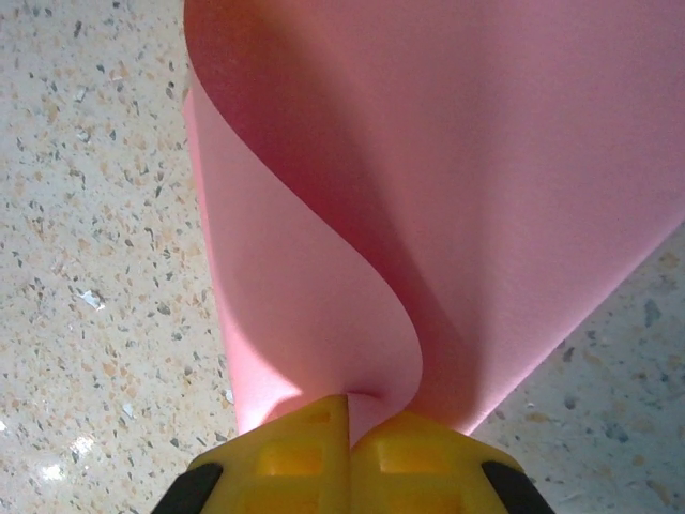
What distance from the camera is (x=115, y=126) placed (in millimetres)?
110

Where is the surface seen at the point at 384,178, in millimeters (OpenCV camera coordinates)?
(8, -16, 81)

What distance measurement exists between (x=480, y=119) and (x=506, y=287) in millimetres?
30

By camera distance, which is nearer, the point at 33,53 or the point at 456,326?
the point at 456,326

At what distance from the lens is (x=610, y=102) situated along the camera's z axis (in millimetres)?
65

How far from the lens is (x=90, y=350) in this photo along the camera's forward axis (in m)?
0.13

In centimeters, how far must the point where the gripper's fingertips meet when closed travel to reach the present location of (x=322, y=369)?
1.2

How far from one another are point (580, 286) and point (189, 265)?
0.287 ft

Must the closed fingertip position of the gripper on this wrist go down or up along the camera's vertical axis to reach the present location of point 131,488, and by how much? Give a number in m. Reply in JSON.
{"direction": "down", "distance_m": 0.038}

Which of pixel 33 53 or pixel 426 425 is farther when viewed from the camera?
pixel 33 53

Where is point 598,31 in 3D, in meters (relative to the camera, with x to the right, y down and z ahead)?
(0.040, -0.036, 0.065)

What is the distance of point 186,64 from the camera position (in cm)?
9.8

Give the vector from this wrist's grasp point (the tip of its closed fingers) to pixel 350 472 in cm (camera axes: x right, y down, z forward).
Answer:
(0.0, -0.4, -3.2)

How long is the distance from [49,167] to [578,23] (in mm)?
137

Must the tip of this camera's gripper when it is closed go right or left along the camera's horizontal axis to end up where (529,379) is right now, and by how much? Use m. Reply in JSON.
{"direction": "right", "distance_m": 0.033}

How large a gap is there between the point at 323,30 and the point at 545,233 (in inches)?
2.23

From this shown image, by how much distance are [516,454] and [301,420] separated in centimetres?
4.3

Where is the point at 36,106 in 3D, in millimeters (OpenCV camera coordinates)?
(-89, -45, 120)

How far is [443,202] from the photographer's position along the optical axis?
0.255 feet

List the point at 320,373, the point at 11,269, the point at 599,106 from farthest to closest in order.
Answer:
1. the point at 11,269
2. the point at 320,373
3. the point at 599,106

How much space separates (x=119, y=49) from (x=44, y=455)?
140 millimetres

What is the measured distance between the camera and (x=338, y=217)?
0.285 ft

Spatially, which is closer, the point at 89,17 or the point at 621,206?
the point at 621,206

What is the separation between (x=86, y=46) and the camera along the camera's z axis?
0.359 feet

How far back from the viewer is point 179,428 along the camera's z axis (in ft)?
0.39

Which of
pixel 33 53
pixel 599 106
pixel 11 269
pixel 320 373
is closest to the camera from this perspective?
pixel 599 106

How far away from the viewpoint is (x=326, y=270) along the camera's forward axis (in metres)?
0.09
